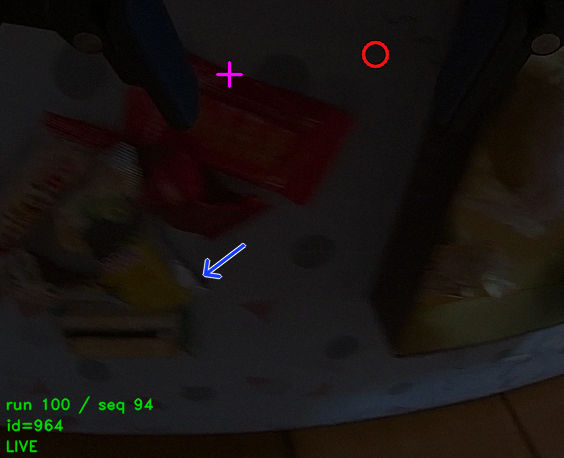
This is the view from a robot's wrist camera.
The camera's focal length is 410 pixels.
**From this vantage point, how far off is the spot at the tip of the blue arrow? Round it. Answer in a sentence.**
From the lens, the spot at the tip of the blue arrow is about 28 centimetres away.

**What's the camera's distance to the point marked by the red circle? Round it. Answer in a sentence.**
From where the picture was taken, the point marked by the red circle is about 20 centimetres away.

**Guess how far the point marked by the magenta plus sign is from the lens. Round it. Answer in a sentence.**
The point marked by the magenta plus sign sits 19 centimetres from the camera.

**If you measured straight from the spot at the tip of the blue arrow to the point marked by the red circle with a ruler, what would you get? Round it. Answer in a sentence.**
The 3D distance between the spot at the tip of the blue arrow and the point marked by the red circle comes to 18 centimetres.

